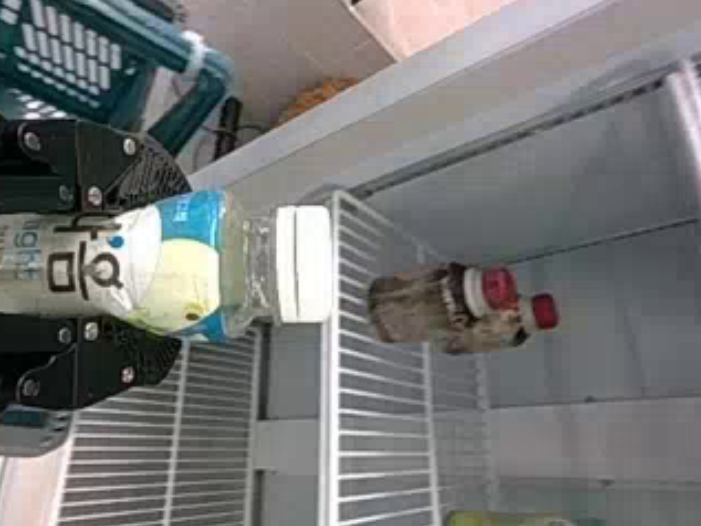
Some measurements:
- Is the spot at pixel 337,436 farther from the camera than the labelled bottle located at 184,264?
- yes
- Give me the depth of the spot at pixel 538,279. Give it in centimetres. Round it. Tell me briefly.
- Depth: 66 cm.
- Roughly how much farther back than the spot at pixel 591,56 is the spot at pixel 600,129? Give it in centimetres. Round it. Tell me briefly.
- Estimated 7 cm.
- Report the depth value at the spot at pixel 646,237. Give it in centimetres. Round it. Tell me briefly.
- Estimated at 59 cm.
- If you stretched a string from the labelled bottle located at 184,264 straight to the spot at pixel 591,56, how long would it be? Give it in centimetres. Round it. Tell me briefly.
- 31 cm or so.
- what depth is the spot at pixel 560,401 at
Give it in centimetres. Round it. Tell me briefly.
- Approximately 61 cm.
- Measure the straight-line distance from the spot at pixel 538,279 to the spot at pixel 337,436. Give it in centimetres. Round it. Tell me briefly.
- Estimated: 40 cm.
